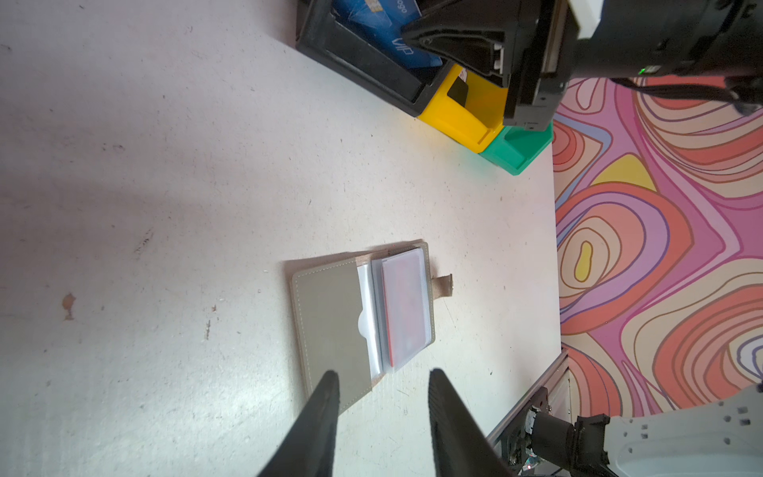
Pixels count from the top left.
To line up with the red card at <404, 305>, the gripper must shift right.
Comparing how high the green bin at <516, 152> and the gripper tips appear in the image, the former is higher.
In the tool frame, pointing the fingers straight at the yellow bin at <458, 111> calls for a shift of 8.0 cm to the right and 7.1 cm up.
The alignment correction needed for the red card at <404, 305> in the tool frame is 2.3 cm to the right and 7.9 cm down.
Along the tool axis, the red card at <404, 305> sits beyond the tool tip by 13.4 cm.
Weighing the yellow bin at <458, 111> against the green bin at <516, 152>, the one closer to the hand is the yellow bin.
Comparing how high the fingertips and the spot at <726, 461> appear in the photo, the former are higher.
